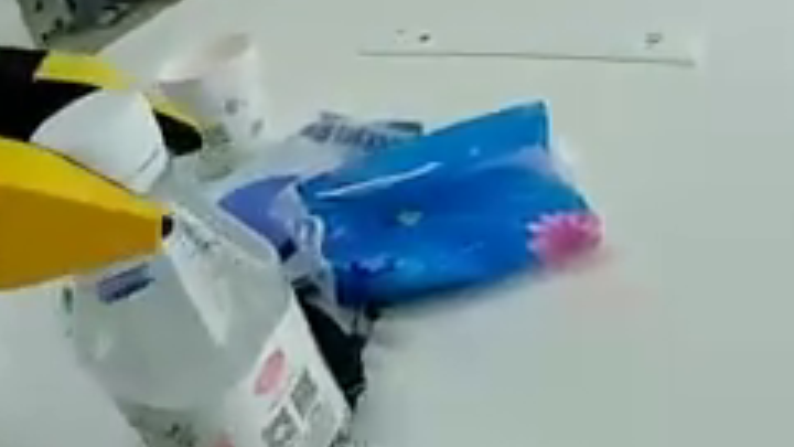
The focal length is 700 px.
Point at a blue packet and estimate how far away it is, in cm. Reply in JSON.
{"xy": [471, 203], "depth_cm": 41.1}
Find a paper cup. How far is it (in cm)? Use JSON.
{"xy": [213, 81], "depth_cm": 48.9}
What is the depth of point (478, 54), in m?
0.731
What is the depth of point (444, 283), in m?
0.387
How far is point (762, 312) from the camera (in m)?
0.349
